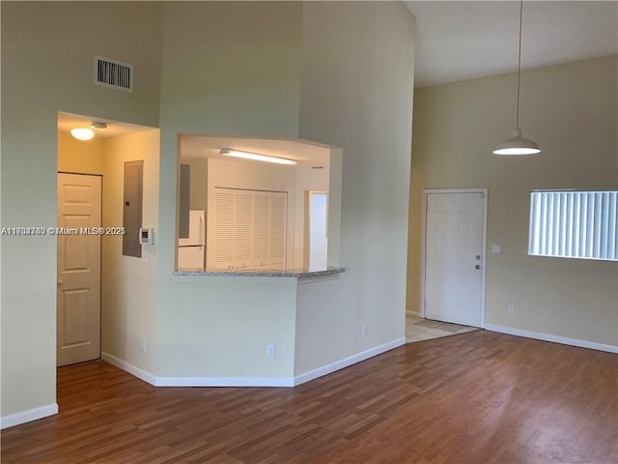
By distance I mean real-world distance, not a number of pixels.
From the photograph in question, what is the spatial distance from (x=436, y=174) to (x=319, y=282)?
3306 millimetres

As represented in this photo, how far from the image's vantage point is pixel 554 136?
5.57m

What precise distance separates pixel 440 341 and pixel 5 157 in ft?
16.1

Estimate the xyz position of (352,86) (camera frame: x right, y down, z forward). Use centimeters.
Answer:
(43, -142, 439)

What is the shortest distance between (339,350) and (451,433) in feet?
4.89

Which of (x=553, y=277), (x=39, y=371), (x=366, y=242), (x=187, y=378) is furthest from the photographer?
(x=553, y=277)

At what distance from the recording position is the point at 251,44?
378cm

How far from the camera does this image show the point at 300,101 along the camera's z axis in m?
3.82

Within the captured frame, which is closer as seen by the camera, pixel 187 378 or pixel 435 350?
pixel 187 378

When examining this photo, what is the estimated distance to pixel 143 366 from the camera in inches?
160

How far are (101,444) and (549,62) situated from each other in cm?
613

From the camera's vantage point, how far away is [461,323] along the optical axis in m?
6.47

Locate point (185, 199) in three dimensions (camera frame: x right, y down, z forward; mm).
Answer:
(-1210, -318, 4398)

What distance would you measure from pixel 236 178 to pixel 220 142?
1644 millimetres

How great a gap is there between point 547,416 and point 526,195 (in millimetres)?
3107

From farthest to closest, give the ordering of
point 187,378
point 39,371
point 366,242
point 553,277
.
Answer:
point 553,277 > point 366,242 > point 187,378 > point 39,371

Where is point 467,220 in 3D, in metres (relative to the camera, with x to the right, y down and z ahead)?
(2.25, -0.16, 6.34)

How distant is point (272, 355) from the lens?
3.96 m

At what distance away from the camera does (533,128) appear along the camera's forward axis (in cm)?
574

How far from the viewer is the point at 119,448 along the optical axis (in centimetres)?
286

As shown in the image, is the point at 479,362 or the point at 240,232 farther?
the point at 240,232

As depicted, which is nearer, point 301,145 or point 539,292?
point 301,145

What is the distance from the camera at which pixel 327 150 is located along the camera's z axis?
462 cm
